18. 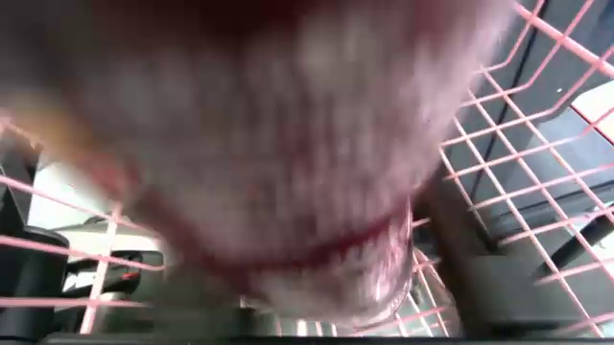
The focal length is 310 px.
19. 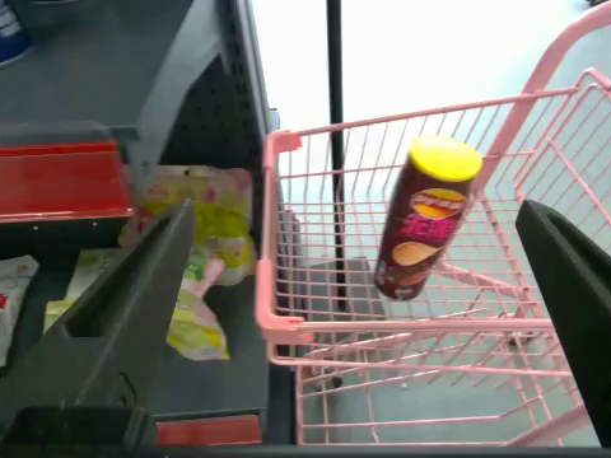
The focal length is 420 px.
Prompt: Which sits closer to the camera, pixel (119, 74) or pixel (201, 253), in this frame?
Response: pixel (119, 74)

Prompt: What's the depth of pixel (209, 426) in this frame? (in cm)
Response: 47.3 centimeters

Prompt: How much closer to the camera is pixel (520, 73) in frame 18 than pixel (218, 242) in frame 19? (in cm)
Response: 20.1 centimeters

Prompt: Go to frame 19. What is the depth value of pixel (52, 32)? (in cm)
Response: 33.5 centimeters

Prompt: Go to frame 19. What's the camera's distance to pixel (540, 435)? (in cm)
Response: 44.0 centimeters

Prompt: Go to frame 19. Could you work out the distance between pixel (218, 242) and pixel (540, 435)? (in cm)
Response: 42.6 centimeters

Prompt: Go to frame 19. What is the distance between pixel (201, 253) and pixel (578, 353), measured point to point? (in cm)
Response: 46.1 centimeters

